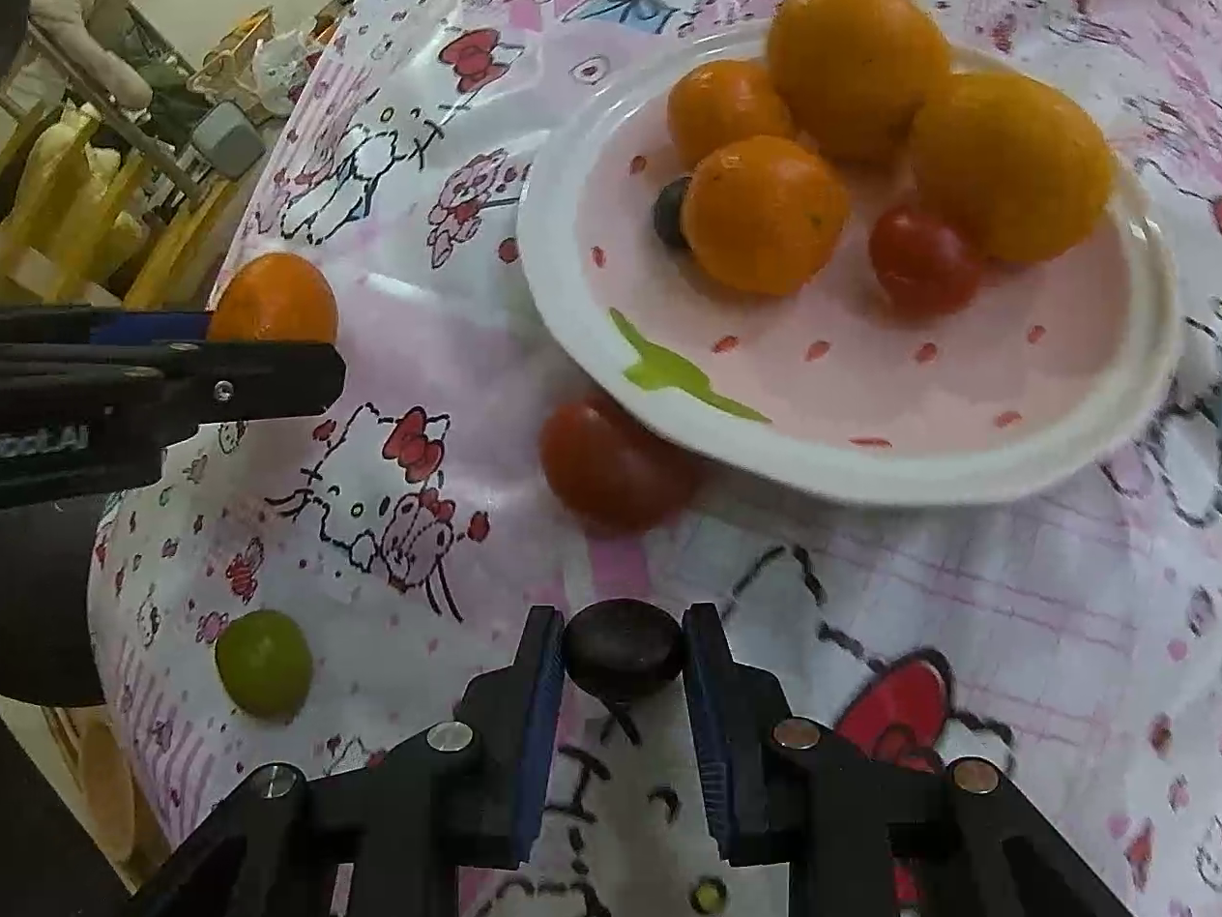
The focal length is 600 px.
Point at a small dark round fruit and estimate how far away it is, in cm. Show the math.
Location: (624, 648)
Opposite edges: (574, 682), (671, 615)
Apparent size = sqrt((671 - 574)^2 + (682 - 615)^2) = 118 px
Physical size: about 2.4 cm
Distance = focal length * physical size / apparent size = 600 * 2.4 / 118 = 12.2 cm
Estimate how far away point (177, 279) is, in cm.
101.9
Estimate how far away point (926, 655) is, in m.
0.117
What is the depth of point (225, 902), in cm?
4.5
